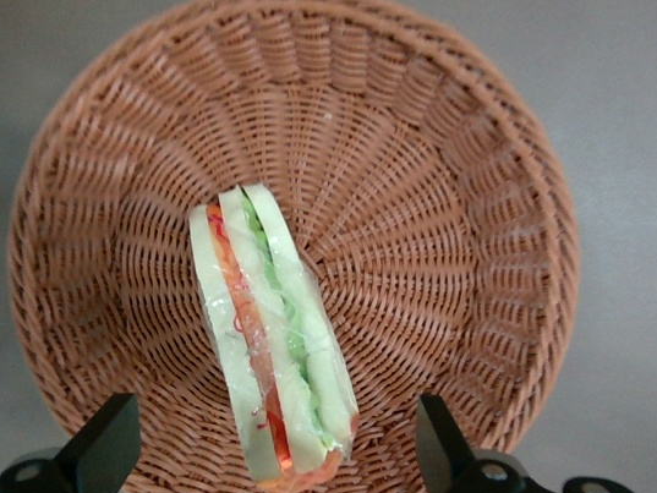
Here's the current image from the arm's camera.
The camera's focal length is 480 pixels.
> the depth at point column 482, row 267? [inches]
approx. 10.9 in
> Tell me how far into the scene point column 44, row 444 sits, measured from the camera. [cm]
approx. 31.3 cm
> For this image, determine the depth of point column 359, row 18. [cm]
approx. 22.3 cm
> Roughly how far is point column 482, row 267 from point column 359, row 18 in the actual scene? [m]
approx. 0.150 m
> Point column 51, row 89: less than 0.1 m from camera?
no
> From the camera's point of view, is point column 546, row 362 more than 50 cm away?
no
